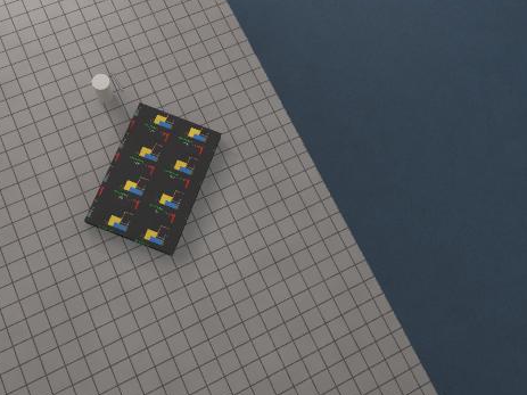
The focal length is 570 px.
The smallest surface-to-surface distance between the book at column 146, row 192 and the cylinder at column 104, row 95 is 4.5 cm.
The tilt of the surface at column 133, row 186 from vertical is 90°.
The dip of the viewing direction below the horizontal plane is 74°.
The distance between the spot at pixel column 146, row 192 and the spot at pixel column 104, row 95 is 16.3 cm.
